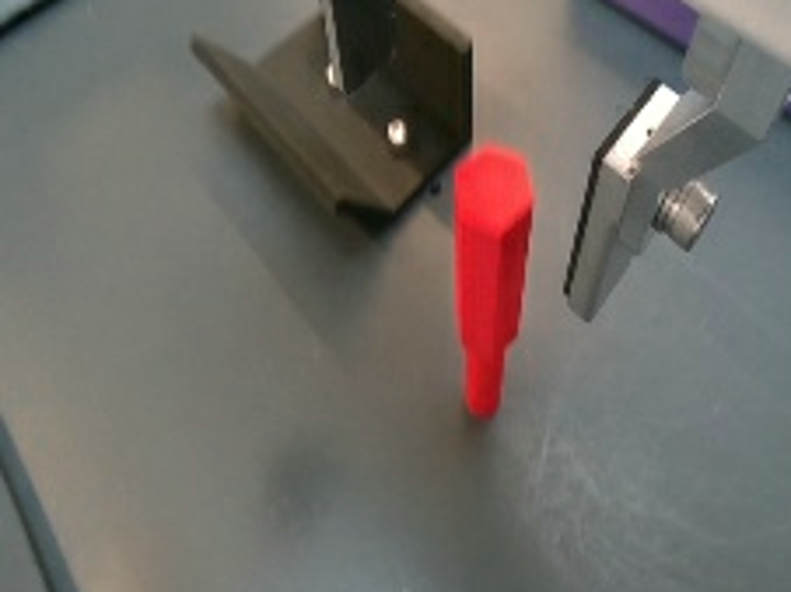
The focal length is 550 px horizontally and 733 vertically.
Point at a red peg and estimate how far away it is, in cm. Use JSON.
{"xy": [491, 190], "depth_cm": 14.6}
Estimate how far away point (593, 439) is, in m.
0.219
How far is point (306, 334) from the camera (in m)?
0.245
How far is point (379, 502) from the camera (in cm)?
21.3
